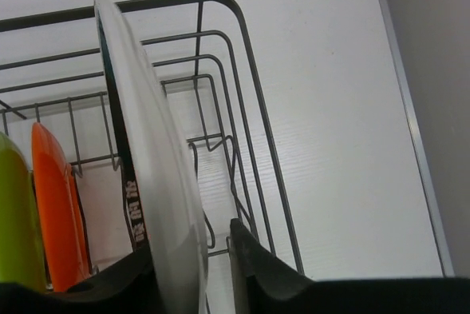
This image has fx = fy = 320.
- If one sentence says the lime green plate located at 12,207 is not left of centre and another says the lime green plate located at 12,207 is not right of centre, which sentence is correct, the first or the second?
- The second.
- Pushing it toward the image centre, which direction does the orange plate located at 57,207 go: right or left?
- Right.
